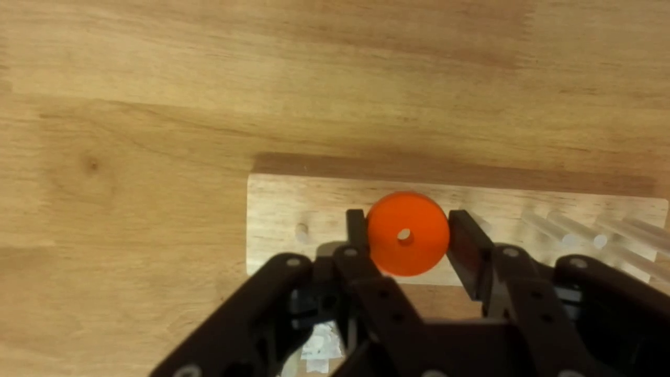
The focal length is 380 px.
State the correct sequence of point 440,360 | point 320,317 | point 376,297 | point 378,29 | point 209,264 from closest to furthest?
point 440,360, point 376,297, point 320,317, point 378,29, point 209,264

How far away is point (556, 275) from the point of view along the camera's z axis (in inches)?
4.68

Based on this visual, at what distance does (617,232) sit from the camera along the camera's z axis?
19.4 cm

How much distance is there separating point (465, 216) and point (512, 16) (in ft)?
0.338

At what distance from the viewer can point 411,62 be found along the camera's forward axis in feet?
0.612

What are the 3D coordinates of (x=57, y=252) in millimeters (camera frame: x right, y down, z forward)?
(-145, 32, 199)

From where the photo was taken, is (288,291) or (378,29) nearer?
(288,291)

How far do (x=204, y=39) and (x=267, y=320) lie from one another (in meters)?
0.140

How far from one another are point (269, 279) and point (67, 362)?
182 mm

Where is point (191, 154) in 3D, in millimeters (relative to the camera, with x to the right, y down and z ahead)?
(-72, -18, 191)

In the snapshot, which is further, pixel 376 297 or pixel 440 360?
pixel 376 297

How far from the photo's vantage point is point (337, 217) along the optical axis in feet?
0.625

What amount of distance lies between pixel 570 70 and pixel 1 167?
0.285m

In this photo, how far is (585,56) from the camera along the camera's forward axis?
19.0 centimetres

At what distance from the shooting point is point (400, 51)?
0.185m

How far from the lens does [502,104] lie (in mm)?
194

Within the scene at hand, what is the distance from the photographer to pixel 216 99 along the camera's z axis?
18.6 cm

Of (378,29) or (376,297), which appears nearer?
(376,297)

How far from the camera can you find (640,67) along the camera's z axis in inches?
7.60

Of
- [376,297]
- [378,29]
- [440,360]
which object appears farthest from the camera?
[378,29]

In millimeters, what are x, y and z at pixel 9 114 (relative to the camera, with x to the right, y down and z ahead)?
(-155, -36, 183)

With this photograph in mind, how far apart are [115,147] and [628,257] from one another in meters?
0.260
